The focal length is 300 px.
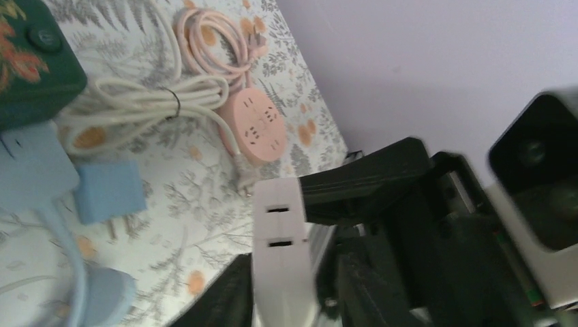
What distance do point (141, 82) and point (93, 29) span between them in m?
0.058

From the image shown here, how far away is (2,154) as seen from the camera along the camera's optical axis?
0.171 m

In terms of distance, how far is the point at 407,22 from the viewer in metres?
0.564

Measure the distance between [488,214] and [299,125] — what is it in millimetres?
410

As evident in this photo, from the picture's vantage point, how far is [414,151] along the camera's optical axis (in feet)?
0.449

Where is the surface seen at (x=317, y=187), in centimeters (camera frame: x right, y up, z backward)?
(1.2, -1.0, -12.6)

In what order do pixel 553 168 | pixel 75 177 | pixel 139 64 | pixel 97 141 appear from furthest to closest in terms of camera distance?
pixel 139 64 → pixel 97 141 → pixel 75 177 → pixel 553 168

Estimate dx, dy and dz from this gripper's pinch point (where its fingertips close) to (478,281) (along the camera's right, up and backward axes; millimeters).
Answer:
(72, -12, -20)

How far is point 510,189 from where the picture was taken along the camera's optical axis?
0.383 feet

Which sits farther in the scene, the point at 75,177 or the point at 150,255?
the point at 150,255

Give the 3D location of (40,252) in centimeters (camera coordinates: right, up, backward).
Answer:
(-16.6, -6.0, -19.4)

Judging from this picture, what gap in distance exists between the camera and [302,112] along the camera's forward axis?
547 millimetres

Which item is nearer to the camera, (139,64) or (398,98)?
(139,64)

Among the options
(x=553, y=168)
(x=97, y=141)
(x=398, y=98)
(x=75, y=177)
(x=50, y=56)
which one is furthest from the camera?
(x=398, y=98)

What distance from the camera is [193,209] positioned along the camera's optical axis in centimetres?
30.1

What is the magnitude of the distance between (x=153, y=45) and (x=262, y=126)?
153mm

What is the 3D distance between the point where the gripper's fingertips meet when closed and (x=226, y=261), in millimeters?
245

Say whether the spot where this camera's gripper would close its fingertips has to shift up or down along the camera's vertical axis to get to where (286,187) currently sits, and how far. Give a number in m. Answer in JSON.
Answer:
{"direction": "up", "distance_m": 0.026}

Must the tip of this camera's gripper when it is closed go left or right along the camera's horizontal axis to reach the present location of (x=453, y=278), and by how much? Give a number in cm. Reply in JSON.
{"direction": "right", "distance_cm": 6.8}

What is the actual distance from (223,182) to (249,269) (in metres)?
0.264

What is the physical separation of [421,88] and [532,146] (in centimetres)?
56.2

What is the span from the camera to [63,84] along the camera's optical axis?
154 mm

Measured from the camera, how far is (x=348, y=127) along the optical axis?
71.5 cm

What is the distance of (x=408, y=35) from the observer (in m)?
0.573

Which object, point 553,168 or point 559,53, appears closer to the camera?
point 553,168

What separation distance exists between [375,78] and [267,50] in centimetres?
26.0

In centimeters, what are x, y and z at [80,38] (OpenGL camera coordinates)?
(-18.1, 10.7, -25.2)
